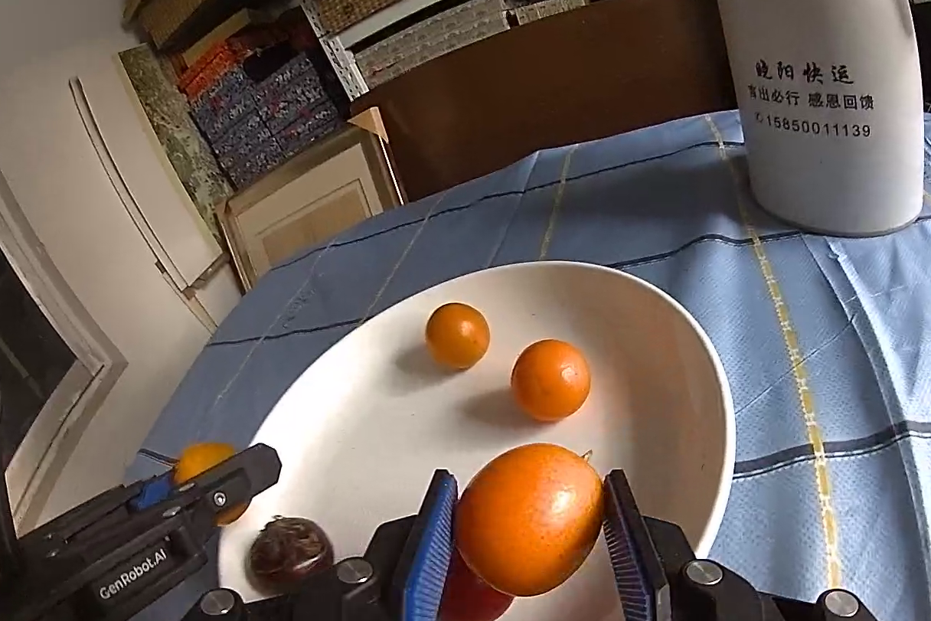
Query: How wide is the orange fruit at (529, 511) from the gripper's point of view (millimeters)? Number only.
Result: 34
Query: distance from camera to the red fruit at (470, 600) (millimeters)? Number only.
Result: 144
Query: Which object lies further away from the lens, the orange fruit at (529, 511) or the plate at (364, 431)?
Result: plate
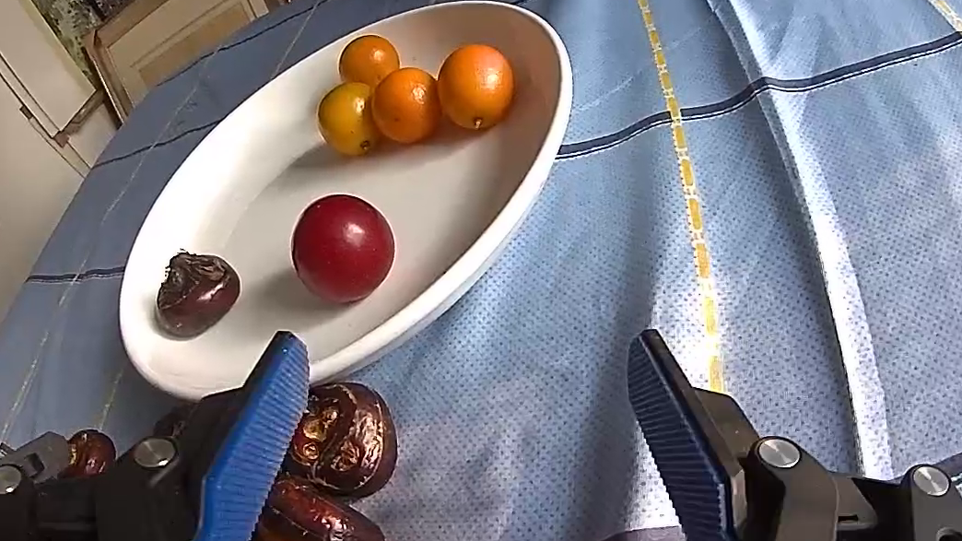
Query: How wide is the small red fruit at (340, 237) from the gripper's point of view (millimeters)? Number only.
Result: 40
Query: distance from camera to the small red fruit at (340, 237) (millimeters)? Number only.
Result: 207
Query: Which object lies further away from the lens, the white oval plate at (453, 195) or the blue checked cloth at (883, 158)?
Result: white oval plate
